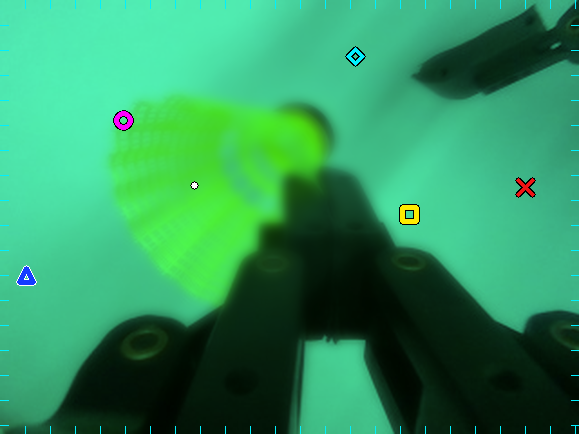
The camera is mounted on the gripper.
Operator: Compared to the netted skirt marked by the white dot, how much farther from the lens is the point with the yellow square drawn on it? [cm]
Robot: 5.7
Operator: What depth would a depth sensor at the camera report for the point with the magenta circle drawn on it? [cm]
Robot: 20.5
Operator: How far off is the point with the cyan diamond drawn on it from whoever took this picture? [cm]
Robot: 22.7
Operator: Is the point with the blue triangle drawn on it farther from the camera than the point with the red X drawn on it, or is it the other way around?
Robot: point with the red X drawn on it
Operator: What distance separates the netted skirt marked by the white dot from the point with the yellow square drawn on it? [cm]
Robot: 11.5
